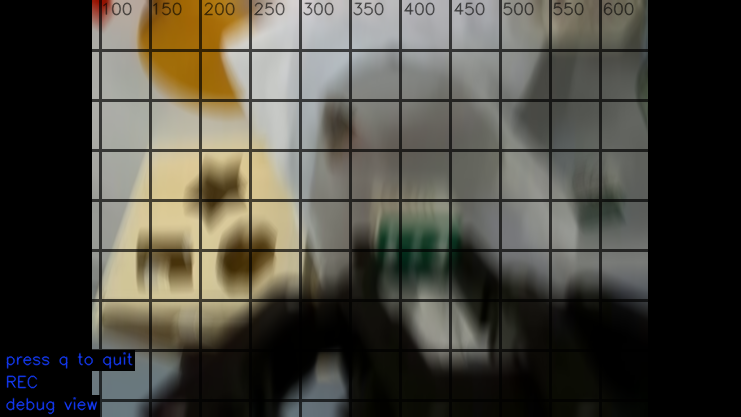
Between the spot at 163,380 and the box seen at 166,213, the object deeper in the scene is the spot at 163,380.
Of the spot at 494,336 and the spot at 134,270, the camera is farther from the spot at 134,270.
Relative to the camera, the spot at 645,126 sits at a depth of 0.291 metres.
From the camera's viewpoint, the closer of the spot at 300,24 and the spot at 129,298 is the spot at 300,24.
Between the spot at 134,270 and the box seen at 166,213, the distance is 0.043 metres.
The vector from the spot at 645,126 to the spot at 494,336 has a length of 0.235 metres.
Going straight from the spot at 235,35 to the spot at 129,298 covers 0.180 metres.
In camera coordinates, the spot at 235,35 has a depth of 0.187 metres.
